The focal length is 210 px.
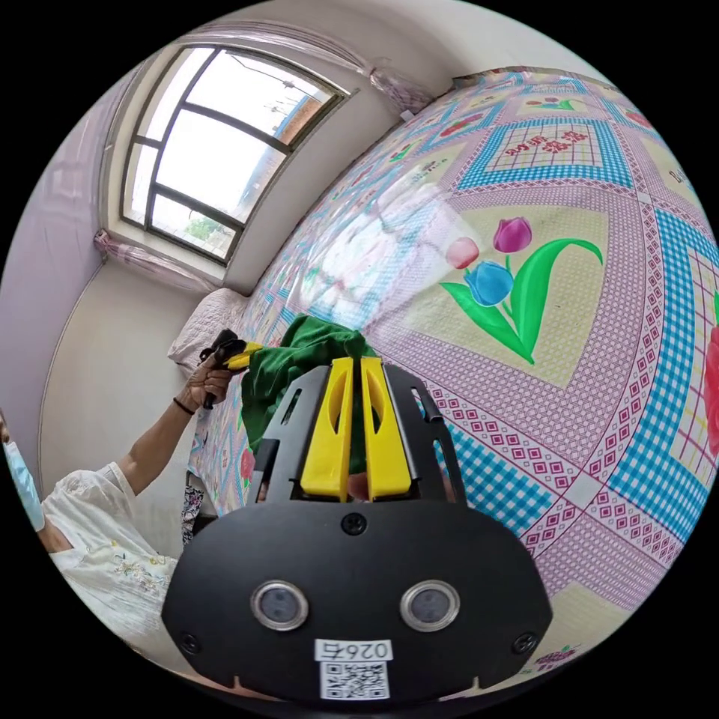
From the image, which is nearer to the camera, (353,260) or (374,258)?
(374,258)

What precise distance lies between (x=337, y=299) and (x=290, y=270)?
31.62 inches

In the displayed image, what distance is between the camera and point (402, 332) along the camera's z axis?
0.904ft

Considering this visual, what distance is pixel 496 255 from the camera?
7.60 inches

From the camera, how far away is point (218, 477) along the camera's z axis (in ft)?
2.919

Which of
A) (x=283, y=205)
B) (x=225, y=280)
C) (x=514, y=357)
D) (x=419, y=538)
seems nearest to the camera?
(x=419, y=538)

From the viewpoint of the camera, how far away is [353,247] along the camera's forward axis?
0.516m

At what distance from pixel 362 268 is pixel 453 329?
0.961ft

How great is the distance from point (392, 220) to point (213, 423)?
6.273 feet

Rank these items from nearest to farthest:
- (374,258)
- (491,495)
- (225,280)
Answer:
(491,495) → (374,258) → (225,280)

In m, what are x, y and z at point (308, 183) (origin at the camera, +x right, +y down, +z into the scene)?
(-0.487, -1.694, 1.517)

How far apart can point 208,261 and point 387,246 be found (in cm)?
321.6

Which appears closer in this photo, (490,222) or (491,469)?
(491,469)

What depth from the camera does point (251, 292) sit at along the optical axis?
267.8 centimetres

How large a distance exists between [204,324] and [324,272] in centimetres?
241.3

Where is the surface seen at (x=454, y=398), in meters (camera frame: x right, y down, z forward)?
(0.091, 0.033, 0.188)

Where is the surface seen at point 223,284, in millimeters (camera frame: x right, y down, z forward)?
(-1926, -1119, 2461)

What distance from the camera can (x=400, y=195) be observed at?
1.423 ft

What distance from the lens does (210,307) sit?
2.263 meters

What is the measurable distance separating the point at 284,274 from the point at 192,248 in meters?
2.373

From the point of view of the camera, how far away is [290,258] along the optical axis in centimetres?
125.0

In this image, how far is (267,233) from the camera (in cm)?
193.5

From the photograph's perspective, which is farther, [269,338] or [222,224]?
[222,224]
